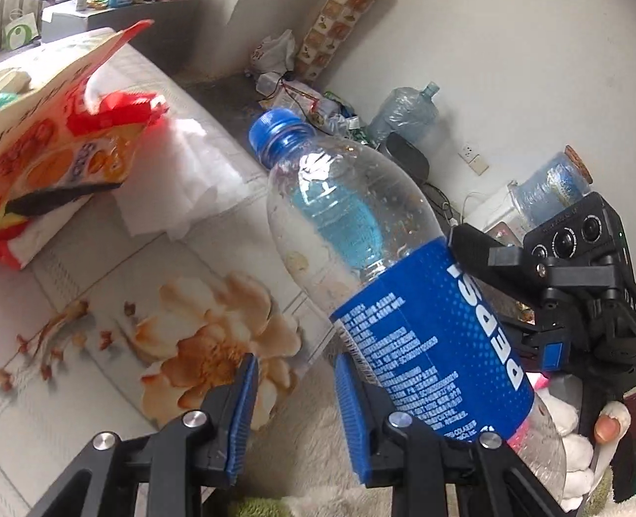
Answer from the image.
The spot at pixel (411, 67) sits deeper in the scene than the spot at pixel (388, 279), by 118 cm.
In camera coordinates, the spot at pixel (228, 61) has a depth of 118 cm.
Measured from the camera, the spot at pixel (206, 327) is 18 cm away.
